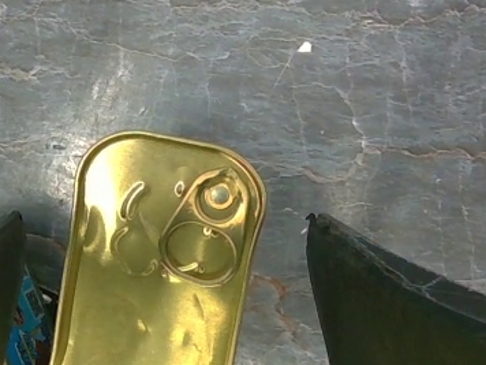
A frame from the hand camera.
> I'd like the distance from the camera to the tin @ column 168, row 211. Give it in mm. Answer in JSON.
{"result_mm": 153}
